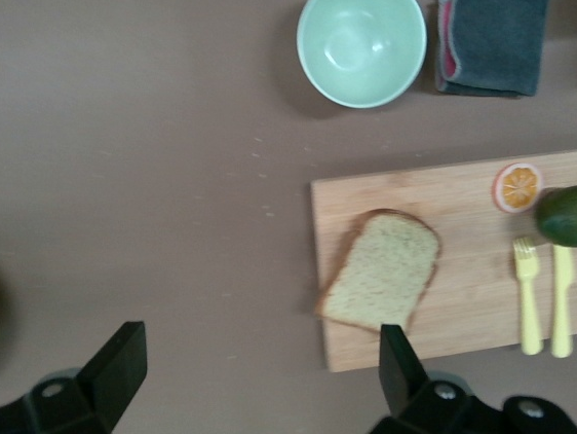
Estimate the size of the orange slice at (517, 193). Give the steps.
Physical size ≈ 5.8 cm
Endpoints: (517, 163), (517, 212)
Size in the image = 212 - 163 = 49 px
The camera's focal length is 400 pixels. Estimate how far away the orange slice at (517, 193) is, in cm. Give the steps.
Depth = focal length * physical size / size in the image = 400 * 5.8 / 49 = 47.3 cm
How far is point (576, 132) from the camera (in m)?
0.460
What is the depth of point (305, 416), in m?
0.505
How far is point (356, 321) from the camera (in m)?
0.465
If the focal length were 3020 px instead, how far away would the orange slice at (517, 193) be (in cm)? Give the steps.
Depth = focal length * physical size / size in the image = 3020 * 5.8 / 49 = 357.5 cm
